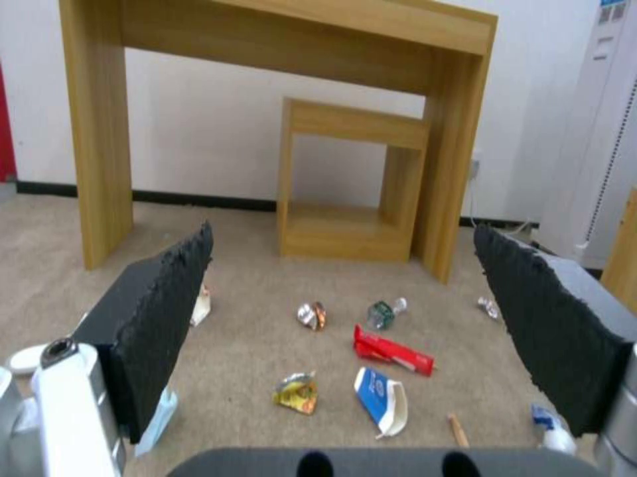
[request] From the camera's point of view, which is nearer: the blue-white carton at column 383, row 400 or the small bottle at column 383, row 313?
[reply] The blue-white carton.
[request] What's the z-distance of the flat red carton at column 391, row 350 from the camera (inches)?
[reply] 33.5 in.
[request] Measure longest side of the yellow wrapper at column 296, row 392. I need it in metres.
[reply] 0.099 m.
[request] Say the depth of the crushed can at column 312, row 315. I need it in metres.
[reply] 0.938 m.
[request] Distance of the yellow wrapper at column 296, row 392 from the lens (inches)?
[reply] 27.6 in.
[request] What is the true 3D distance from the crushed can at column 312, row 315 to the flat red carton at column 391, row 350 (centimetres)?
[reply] 23.8 cm.
